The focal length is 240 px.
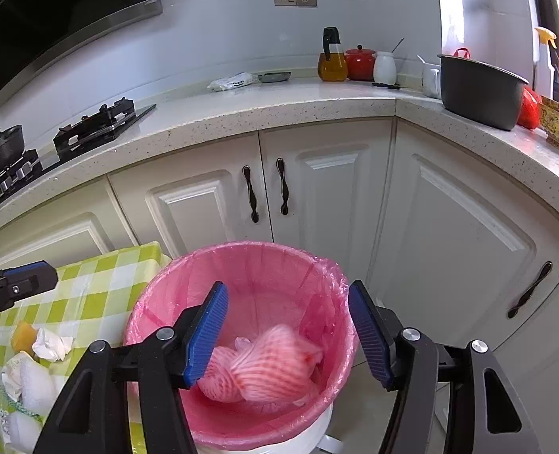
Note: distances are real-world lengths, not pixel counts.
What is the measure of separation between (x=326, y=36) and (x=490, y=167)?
1.990ft

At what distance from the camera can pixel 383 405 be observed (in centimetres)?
59.8

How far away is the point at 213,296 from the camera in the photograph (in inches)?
4.16

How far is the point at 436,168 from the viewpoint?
38.7cm

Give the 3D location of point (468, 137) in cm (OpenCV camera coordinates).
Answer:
(28.1, -13.5, 26.7)

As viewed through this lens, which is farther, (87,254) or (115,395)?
(87,254)

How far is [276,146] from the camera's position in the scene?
0.435m

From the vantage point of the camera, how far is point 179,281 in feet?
0.951

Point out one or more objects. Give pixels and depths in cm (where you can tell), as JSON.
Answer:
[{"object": "pink-lined trash bin", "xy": [243, 250], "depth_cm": 30.9}, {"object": "pink foam fruit nets", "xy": [263, 365]}]

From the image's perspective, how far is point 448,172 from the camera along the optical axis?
0.357m

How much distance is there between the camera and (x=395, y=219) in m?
0.571

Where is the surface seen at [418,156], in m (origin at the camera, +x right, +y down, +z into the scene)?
(0.282, -0.145, 0.426)

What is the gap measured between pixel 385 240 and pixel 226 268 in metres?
0.486

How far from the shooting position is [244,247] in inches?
12.07

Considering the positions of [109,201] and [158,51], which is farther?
[158,51]

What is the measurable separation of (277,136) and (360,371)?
0.786 meters

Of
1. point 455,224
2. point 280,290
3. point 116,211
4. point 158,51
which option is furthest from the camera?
point 158,51

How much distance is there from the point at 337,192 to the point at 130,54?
90.0cm
